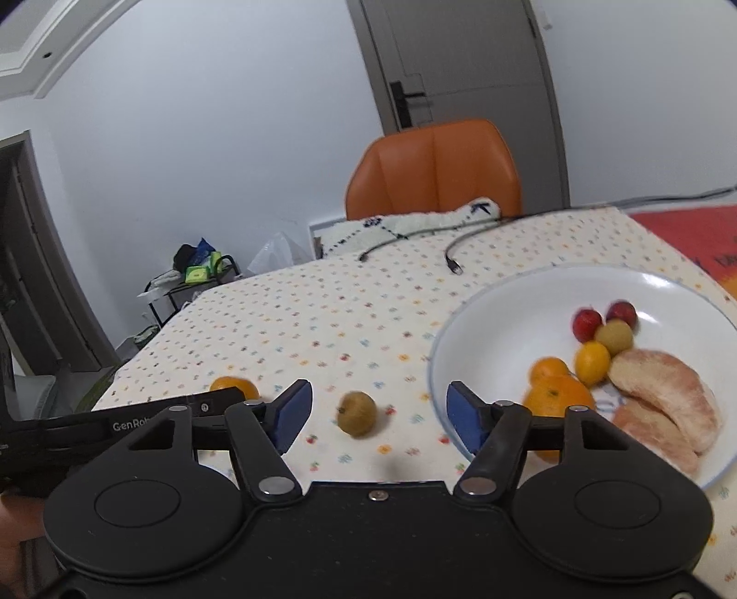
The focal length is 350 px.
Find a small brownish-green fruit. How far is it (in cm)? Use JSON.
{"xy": [356, 413], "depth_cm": 20.1}
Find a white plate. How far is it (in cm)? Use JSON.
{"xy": [483, 322], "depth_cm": 23.1}
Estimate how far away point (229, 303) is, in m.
0.478
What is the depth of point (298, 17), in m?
1.210
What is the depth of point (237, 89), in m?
1.405
